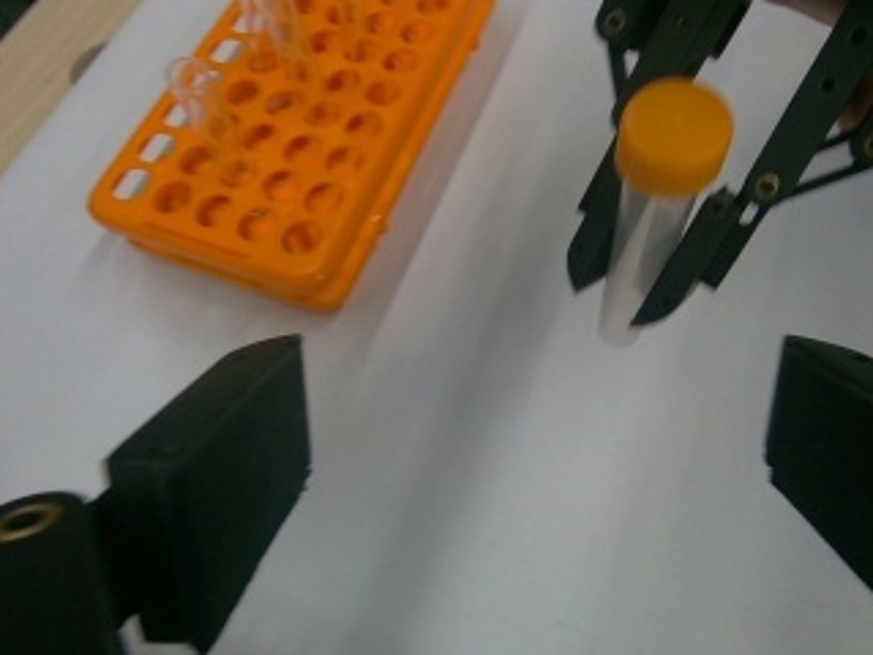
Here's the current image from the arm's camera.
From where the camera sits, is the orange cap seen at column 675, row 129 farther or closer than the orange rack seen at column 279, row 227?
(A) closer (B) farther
(A) closer
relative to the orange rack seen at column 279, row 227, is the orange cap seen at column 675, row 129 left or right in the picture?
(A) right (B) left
(A) right
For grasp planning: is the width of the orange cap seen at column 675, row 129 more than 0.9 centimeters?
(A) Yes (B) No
(A) Yes
